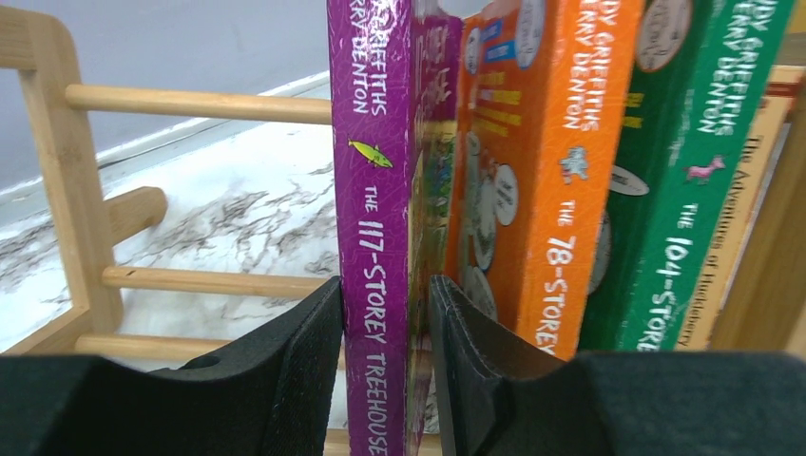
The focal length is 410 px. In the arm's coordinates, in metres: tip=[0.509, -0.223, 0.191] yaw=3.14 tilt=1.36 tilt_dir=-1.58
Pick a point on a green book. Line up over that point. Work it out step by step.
Green book: at (709, 43)
Where the gripper would land: (386, 284)
Offset right in the picture ≈ 0.085 m
Offset up in the picture ≈ 0.041 m
Picture right, in the arm's axes = (cos(yaw), sin(yaw)) = (cos(3.14), sin(3.14)) = (-1.000, 0.002)
Picture up, in the arm's axes = (-sin(yaw), cos(yaw)) = (-0.002, -1.000)
Move = offset right × picture right + offset up × picture up = 0.085 × (-1.000, 0.002) + 0.041 × (-0.002, -1.000) = (-0.085, -0.041) m
Goal = tip + move = (0.509, -0.223) + (-0.085, -0.041) = (0.424, -0.264) m
Distance to move = √((-0.085)² + (-0.041)²) = 0.094 m
Lined up before the move (within 0.02 m)? 0.094 ≥ 0.02, so no
